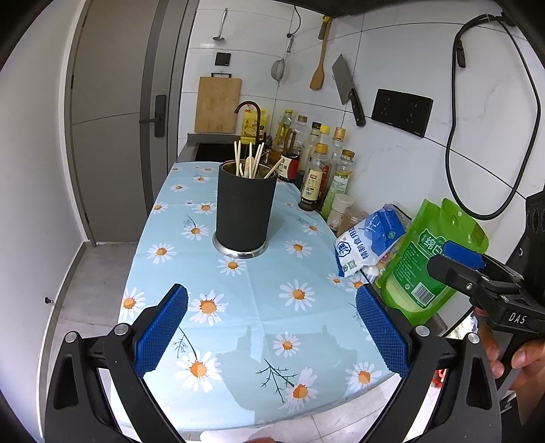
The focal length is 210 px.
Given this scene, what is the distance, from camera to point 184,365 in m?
0.21

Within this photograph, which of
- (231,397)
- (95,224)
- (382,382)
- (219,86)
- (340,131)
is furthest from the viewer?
(95,224)

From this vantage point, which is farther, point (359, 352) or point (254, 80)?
point (254, 80)

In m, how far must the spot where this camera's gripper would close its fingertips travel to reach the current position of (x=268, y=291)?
0.23

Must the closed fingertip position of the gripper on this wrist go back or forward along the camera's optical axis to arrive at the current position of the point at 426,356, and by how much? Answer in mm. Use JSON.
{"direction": "back", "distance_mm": 80}

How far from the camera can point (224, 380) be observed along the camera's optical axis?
21.0cm

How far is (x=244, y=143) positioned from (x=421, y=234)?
3.797 feet

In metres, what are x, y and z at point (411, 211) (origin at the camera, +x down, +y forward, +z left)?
(-0.034, 0.371, -0.287)

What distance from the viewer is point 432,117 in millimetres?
283

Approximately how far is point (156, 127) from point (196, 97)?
1.019 feet

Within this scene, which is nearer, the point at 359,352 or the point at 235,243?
the point at 359,352

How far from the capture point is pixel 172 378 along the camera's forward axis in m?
0.19

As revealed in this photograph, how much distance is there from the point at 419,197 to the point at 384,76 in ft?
1.06

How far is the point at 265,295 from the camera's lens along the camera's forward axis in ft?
1.12

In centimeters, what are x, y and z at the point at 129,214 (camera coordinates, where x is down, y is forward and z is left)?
(-10.4, 136.1, 112.7)

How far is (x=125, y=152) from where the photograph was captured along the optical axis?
3.608 ft

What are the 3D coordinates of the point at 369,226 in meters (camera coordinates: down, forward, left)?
(-0.004, 0.421, -0.206)

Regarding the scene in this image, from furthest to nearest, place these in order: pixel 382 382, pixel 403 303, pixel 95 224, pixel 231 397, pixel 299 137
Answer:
pixel 95 224 → pixel 299 137 → pixel 403 303 → pixel 382 382 → pixel 231 397

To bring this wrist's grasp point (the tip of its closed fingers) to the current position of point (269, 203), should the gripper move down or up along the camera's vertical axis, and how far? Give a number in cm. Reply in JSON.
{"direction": "up", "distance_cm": 7.8}

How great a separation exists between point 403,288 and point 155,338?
391 mm

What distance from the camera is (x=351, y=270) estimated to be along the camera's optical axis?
0.41 meters

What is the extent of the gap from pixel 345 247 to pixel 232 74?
119.4cm

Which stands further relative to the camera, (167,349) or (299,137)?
(299,137)

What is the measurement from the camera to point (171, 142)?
117.0 centimetres

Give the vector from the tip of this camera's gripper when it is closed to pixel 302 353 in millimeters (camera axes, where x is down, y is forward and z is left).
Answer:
(145, 131, -41)

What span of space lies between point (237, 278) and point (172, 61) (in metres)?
1.32

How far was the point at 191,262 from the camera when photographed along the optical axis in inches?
14.68
